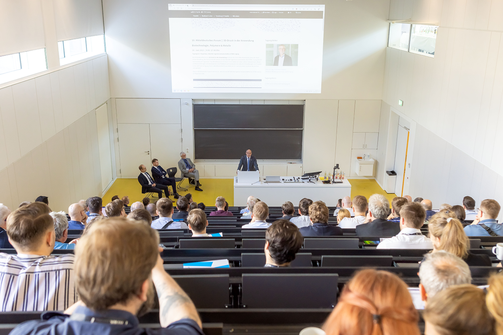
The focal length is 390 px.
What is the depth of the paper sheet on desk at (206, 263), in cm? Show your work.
Endpoints: (183, 263), (228, 263)
Actual span ≈ 34.6 cm
Span in pixels = 228 - 183 = 45 px
Depth = focal length * actual span / span in pixels = 390 * 34.6 / 45 = 299.9 cm
